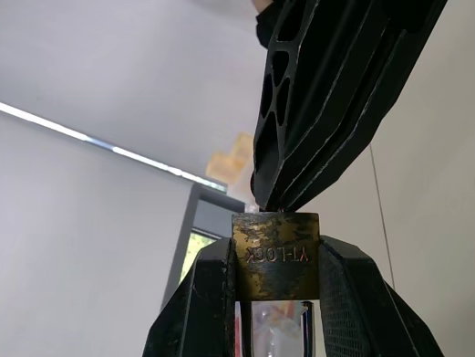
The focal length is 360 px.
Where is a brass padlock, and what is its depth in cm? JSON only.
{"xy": [275, 244], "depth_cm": 9.6}
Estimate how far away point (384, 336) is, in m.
0.060
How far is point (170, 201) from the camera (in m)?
1.002
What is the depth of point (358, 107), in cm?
8.0
